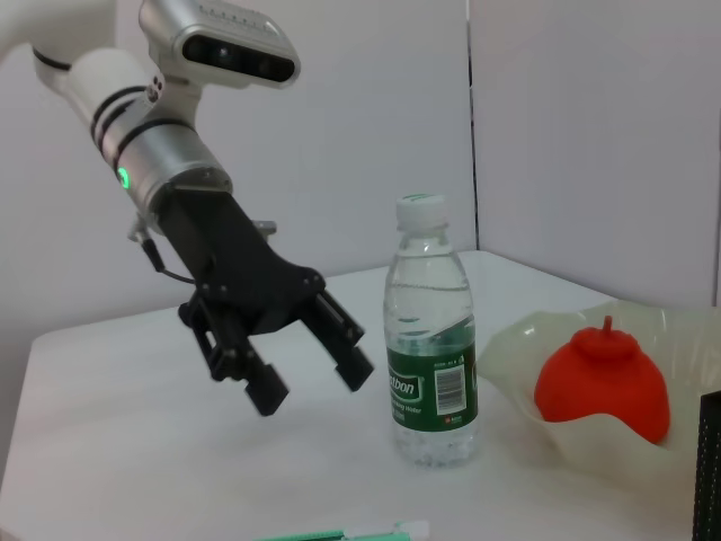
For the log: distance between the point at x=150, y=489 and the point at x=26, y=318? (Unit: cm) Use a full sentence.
A string stretched from the point at x=150, y=489 to the point at x=26, y=318 would measure 43.0 cm.
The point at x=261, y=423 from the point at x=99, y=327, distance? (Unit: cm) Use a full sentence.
The Euclidean distance from the point at x=261, y=423 to the point at x=99, y=327 measures 34.9 cm.
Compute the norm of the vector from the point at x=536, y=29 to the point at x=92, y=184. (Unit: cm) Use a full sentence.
Going straight from the point at x=536, y=29 to the point at x=92, y=184 covers 53.8 cm.
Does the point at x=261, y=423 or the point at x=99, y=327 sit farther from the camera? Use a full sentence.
Of the point at x=261, y=423 and the point at x=99, y=327, the more remote from the camera is the point at x=99, y=327.
